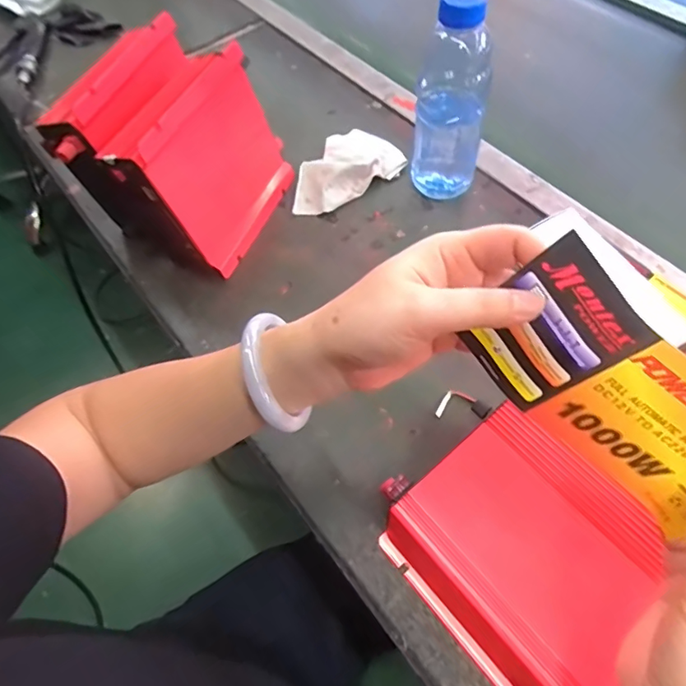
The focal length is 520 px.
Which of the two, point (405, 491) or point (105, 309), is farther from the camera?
point (105, 309)

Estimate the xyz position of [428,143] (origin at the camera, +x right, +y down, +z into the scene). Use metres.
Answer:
(0.091, -0.211, 0.542)

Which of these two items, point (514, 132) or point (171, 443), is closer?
point (171, 443)

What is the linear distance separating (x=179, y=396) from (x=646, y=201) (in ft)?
2.825

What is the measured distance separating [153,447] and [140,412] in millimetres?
27

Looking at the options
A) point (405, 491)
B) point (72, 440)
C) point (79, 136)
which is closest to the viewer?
point (72, 440)

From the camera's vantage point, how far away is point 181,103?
0.454 m

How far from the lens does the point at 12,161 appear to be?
1.326 m

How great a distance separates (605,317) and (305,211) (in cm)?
42.5

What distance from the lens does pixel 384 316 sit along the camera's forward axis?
251mm

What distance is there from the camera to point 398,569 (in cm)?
41.0

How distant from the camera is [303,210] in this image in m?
0.590

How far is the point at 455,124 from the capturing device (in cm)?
51.6

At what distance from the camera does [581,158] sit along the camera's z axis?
849 mm

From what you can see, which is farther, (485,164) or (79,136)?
(485,164)

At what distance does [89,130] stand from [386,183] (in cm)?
31.5

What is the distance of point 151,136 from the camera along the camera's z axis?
0.430 m

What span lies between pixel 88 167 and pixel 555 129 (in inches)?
27.42

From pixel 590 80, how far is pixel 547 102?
66mm

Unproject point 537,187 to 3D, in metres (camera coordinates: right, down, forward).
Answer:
(0.225, -0.179, 0.590)

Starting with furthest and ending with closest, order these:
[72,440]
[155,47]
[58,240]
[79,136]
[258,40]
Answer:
1. [58,240]
2. [258,40]
3. [155,47]
4. [79,136]
5. [72,440]

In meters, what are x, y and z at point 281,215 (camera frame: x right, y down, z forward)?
(-0.070, -0.145, 0.591)

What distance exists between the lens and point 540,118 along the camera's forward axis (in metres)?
0.807
